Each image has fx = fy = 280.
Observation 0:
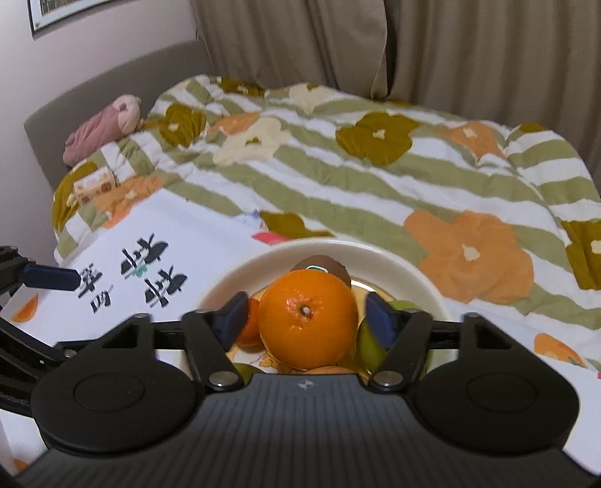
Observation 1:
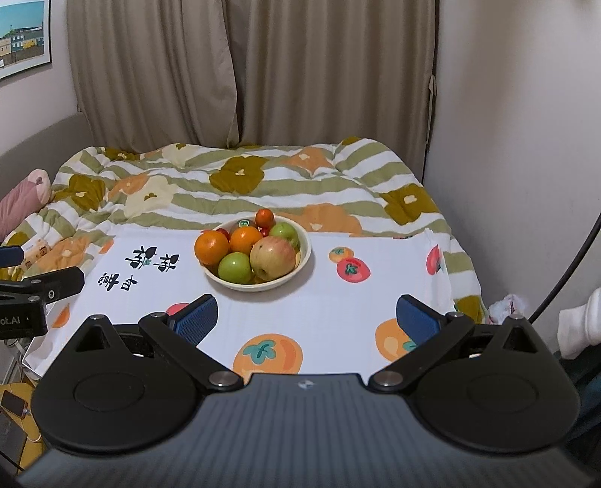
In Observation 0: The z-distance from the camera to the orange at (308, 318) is twelve centimetres.
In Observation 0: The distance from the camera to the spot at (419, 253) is forty-seven centimetres.
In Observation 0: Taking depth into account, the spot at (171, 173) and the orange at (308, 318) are eighty-six centimetres apart.
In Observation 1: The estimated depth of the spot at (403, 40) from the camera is one hundred twelve centimetres.
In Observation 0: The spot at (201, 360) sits six centimetres from the camera.
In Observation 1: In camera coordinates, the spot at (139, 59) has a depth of one hundred fourteen centimetres.
